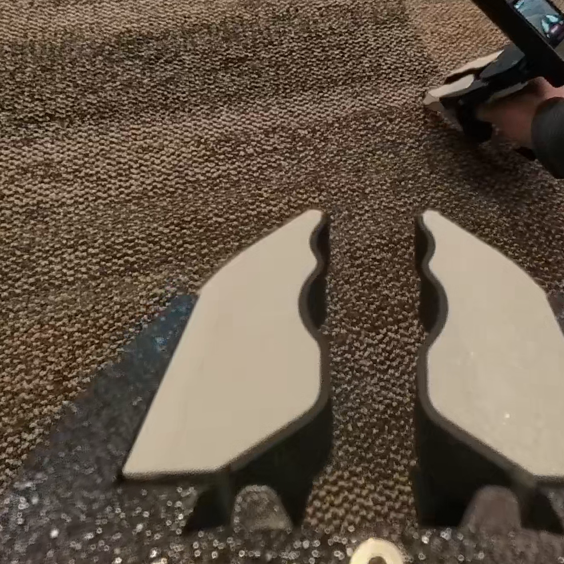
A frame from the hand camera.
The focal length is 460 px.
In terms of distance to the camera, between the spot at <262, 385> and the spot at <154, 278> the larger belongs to the spot at <154, 278>.
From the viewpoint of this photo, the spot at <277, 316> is 9.2 cm away.
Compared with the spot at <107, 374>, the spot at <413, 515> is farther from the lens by 25.5 cm.
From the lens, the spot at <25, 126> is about 53.0 cm away.
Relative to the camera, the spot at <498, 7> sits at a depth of 33.9 cm.
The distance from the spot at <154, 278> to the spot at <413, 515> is 29.1 cm.
